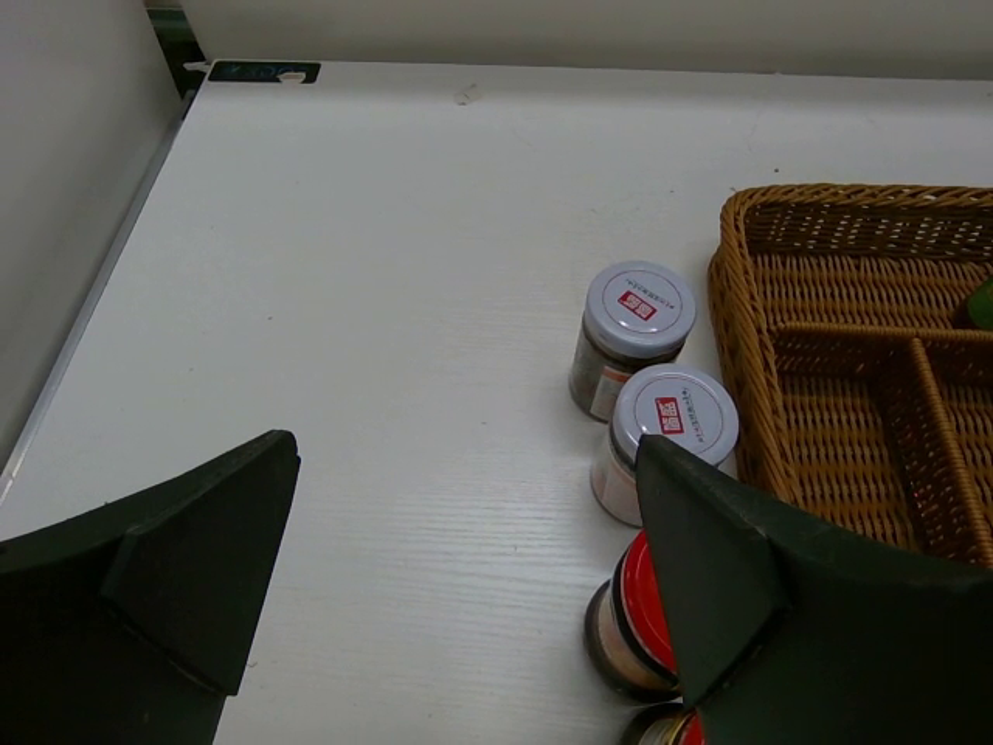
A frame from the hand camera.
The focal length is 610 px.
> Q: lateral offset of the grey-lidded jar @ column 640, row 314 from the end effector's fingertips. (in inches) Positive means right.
4
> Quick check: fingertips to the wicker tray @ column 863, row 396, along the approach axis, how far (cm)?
17
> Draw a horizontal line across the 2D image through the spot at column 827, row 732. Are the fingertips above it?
yes
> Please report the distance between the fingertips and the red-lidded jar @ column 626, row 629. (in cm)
13
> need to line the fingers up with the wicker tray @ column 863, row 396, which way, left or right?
right
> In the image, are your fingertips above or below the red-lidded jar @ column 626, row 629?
above
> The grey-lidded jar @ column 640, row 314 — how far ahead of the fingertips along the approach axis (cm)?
16
